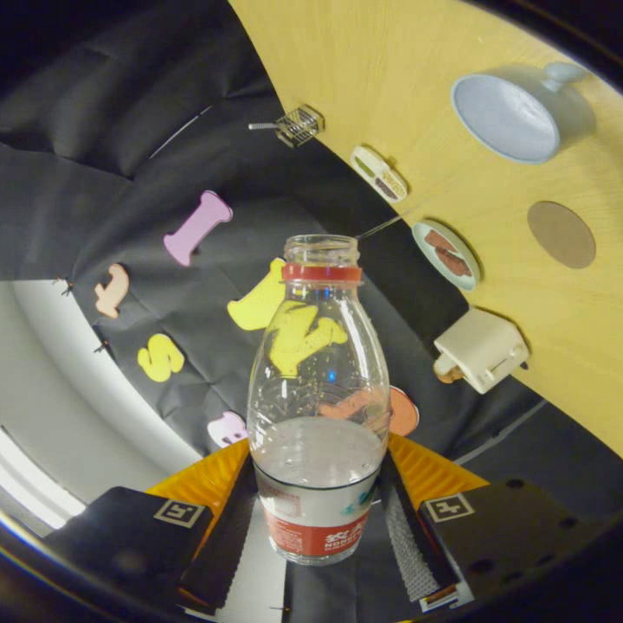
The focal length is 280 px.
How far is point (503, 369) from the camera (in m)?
0.50
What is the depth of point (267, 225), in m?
0.84
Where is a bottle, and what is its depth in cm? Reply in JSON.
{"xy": [318, 390], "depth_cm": 8.9}
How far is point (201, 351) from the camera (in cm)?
104.1
